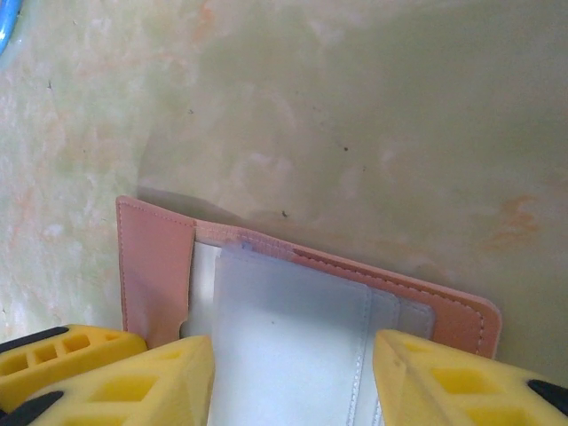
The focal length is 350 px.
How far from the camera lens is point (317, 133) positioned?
0.350 feet

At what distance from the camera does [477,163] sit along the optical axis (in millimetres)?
83

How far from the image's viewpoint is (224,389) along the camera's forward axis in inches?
5.27

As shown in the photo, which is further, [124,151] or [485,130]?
[124,151]

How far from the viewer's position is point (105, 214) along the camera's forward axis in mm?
184

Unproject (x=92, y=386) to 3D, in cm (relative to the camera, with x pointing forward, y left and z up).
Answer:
(6.6, 3.7, -3.3)

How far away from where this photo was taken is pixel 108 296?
193 millimetres

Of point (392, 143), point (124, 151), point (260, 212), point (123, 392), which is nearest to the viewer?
point (123, 392)

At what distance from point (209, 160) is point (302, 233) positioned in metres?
0.049

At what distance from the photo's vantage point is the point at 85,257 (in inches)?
7.98

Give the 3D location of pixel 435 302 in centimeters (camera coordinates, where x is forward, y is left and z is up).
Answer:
(9.2, -4.0, -2.4)

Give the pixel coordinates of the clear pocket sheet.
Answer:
(284,337)

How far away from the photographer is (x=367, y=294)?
0.101m

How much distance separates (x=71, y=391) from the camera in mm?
64

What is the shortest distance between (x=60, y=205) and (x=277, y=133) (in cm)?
17.2

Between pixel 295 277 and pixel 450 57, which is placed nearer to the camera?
pixel 450 57

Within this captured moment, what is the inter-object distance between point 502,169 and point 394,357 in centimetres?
5.0

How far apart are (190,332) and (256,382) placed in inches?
1.66
